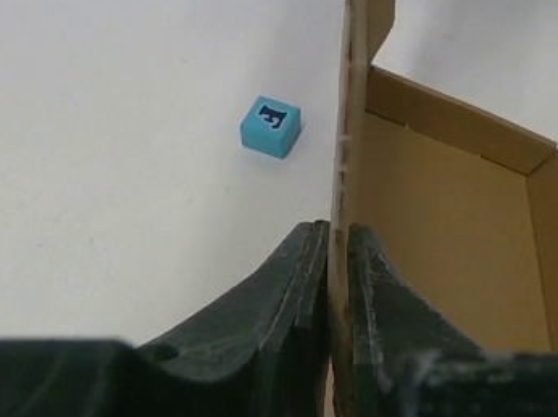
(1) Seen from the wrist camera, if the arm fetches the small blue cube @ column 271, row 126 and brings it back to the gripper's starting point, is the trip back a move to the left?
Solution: No.
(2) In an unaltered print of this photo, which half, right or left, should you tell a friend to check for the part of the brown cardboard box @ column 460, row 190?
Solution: Right.
